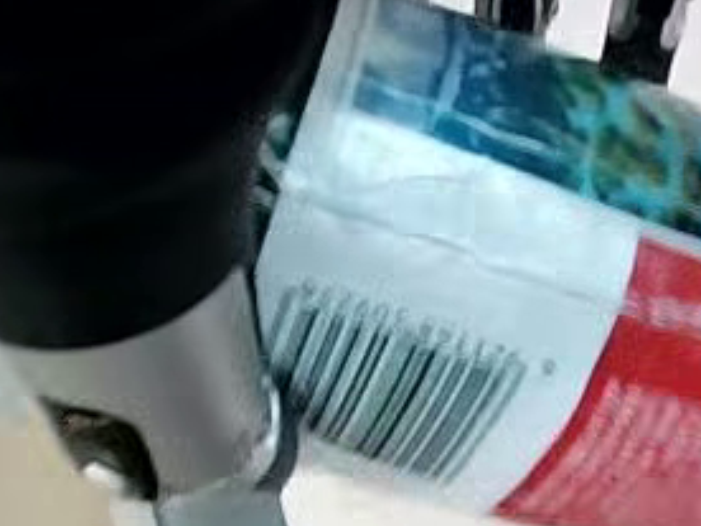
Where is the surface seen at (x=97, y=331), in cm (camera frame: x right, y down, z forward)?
(-2.1, 0.6, 6.7)

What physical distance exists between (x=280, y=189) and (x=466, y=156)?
0.070 feet

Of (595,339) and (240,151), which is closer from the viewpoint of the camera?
(240,151)

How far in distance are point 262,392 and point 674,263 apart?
0.05 meters

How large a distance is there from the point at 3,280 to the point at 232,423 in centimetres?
3.2

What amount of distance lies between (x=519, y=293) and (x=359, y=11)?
0.04m

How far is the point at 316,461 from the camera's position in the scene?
98 millimetres

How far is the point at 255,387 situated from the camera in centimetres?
8.6

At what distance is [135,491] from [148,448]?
0.01 meters

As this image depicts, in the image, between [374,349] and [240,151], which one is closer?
[240,151]

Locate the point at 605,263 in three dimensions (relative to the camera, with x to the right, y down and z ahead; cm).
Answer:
(2.9, 0.0, 9.1)

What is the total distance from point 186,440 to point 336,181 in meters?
0.03

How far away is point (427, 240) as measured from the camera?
88mm

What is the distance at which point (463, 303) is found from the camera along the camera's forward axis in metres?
0.09

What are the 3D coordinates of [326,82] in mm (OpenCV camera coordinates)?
(-3, -21, 92)

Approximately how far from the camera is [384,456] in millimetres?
96

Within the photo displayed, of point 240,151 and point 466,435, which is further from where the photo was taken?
point 466,435

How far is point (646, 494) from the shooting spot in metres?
0.10

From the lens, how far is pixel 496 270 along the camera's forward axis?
89 millimetres

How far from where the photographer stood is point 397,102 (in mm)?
92

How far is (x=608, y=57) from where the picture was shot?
14.0 centimetres
